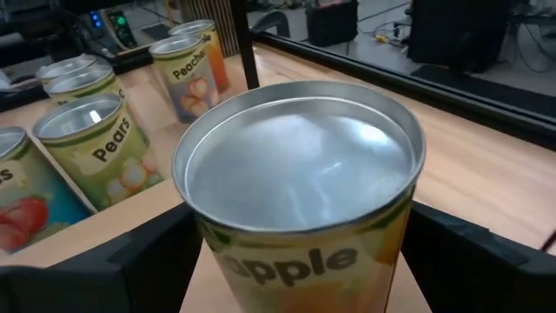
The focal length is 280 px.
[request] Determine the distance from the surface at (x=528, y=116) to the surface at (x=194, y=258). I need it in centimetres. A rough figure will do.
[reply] Approx. 34 cm.
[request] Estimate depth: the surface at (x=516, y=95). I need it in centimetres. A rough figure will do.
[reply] Approx. 176 cm.
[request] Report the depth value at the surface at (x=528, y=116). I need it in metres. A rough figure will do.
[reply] Approx. 0.27 m.
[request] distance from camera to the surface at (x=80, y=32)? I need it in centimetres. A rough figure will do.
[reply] Approx. 55 cm.
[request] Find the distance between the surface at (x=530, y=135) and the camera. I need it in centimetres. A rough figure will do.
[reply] Approx. 27 cm.
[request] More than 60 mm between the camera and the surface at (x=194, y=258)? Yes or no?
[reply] Yes.
